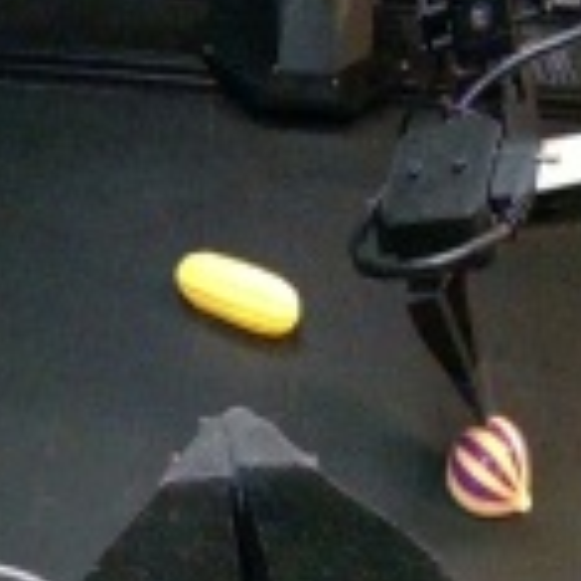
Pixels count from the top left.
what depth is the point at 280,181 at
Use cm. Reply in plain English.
The camera sees the point at 280,181 at a depth of 67 cm.
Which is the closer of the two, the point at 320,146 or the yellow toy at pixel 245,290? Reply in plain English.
From the camera's viewpoint, the closer of the point at 320,146 and the yellow toy at pixel 245,290 is the yellow toy at pixel 245,290.
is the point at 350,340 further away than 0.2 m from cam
Yes
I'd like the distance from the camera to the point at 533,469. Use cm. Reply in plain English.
In this image, the depth of the point at 533,469 is roughly 50 cm.
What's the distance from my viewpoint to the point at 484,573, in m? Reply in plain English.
The estimated depth of the point at 484,573 from the camera is 0.45 m.
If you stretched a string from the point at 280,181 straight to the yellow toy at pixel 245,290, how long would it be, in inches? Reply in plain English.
A straight line from the point at 280,181 to the yellow toy at pixel 245,290 would be 6 in long.
